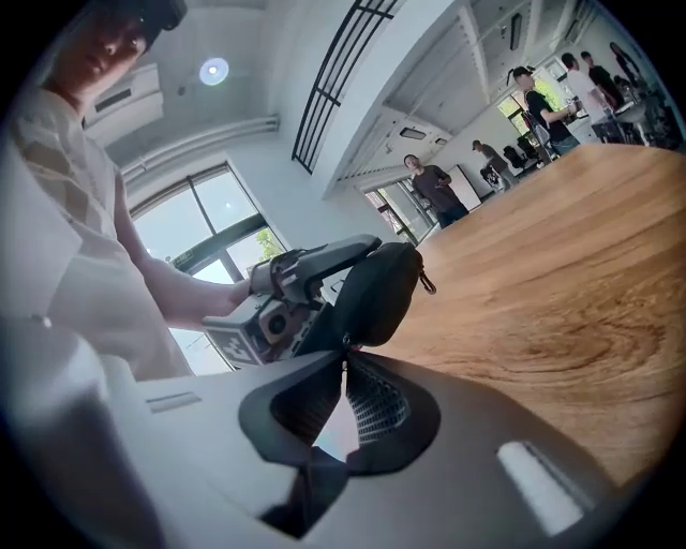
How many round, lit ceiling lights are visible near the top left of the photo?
There is one round, lit ceiling light.
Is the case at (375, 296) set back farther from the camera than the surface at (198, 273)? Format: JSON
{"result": false}
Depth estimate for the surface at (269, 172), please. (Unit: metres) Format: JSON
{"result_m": 2.69}
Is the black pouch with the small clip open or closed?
It is closed.
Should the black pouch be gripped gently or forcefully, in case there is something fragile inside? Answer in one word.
Gently
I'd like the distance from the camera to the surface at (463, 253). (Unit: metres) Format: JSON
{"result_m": 0.40}
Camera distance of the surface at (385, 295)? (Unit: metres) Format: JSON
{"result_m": 0.11}
